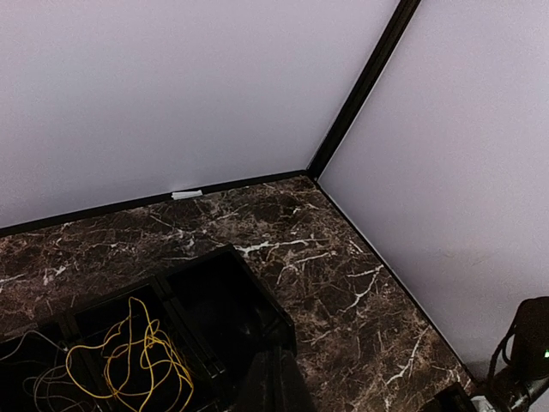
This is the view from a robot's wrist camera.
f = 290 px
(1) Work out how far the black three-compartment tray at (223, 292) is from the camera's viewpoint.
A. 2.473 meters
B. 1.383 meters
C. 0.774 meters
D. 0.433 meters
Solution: D
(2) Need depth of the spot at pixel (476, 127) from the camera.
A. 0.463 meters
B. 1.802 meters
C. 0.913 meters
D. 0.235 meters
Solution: A
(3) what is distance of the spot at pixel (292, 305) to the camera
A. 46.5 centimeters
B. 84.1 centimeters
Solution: A
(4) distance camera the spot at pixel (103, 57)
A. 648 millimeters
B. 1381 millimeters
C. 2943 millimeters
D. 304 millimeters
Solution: D
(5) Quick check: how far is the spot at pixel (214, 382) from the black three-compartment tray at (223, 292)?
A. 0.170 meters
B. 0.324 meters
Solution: A
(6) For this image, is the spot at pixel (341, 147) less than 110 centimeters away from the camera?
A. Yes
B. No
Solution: A
